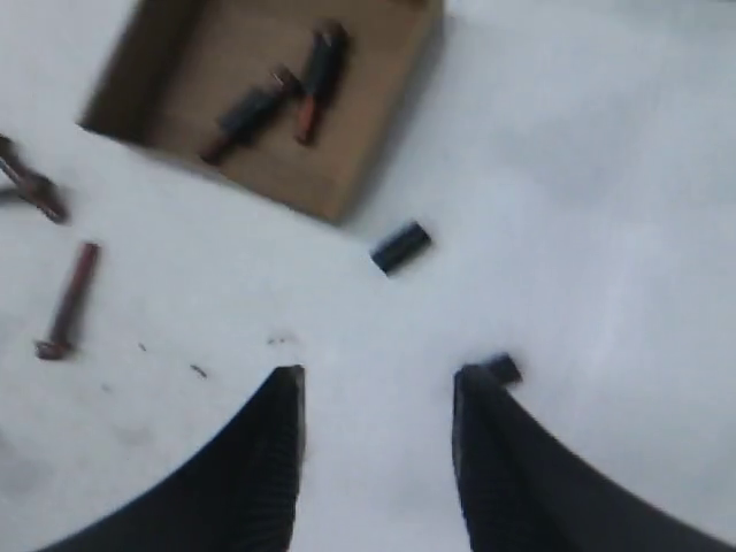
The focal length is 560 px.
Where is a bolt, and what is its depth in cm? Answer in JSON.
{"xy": [52, 350], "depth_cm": 32.4}
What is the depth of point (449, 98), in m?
0.329
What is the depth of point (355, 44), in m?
0.332
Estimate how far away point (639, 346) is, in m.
0.320
